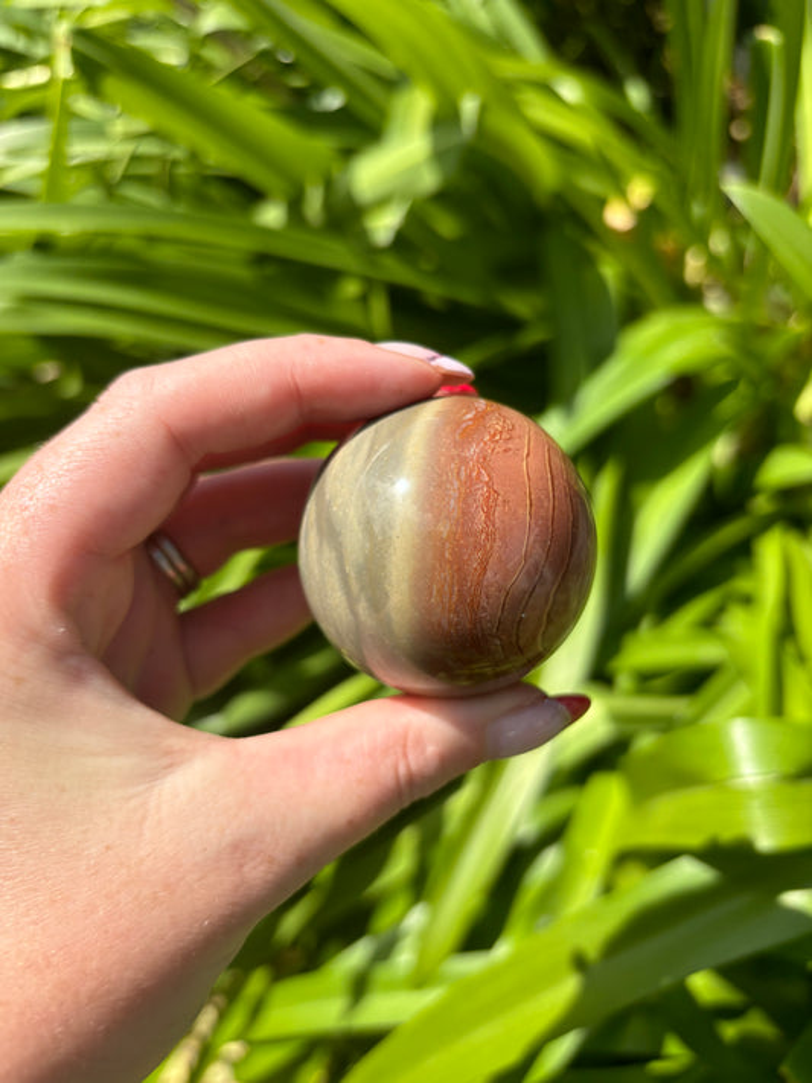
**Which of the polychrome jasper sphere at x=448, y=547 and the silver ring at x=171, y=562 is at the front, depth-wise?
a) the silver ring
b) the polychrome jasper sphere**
b)

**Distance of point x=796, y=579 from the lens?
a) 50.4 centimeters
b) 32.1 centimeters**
b)

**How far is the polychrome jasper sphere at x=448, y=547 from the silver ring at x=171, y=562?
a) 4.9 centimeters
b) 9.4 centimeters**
b)

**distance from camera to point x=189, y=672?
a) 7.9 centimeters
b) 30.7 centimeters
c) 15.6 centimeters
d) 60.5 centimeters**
b)

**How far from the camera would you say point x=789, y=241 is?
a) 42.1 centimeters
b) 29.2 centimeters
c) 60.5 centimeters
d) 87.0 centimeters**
b)

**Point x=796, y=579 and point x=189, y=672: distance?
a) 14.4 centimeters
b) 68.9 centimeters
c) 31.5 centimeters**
a)

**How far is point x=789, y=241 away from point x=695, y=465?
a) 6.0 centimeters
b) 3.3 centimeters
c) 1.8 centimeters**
a)

